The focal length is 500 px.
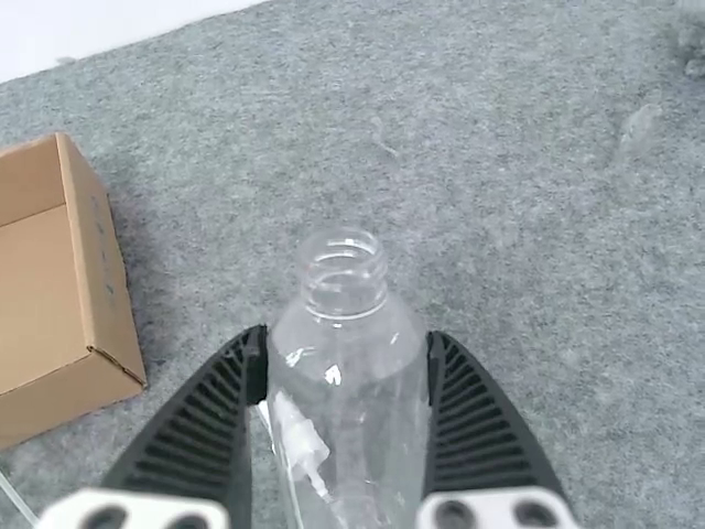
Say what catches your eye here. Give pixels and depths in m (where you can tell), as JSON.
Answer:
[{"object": "uncapped transparent bottle", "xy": [346, 376]}, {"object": "cardboard box", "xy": [50, 287], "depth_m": 0.320}]

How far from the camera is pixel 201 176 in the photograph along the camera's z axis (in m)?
0.38

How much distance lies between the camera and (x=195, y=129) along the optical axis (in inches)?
16.35

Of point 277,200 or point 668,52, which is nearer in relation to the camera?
point 277,200

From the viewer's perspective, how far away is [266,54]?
0.48 metres

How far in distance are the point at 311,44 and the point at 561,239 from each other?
307mm

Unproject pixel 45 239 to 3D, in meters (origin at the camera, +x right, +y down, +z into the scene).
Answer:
(-0.217, -0.018, 0.340)

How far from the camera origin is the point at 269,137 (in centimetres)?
40.8

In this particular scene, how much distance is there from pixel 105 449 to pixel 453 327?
0.20m

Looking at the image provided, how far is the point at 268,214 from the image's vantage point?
35.8cm

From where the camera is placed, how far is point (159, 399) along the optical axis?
0.921ft

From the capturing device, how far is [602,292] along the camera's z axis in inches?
12.33

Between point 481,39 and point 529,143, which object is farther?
point 481,39

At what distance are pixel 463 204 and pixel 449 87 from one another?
139mm

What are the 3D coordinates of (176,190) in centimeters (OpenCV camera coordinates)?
(-14.0, -5.7, 37.5)

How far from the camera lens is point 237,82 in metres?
0.45

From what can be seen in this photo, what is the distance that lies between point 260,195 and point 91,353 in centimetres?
17.3

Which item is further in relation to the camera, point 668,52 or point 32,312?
point 668,52
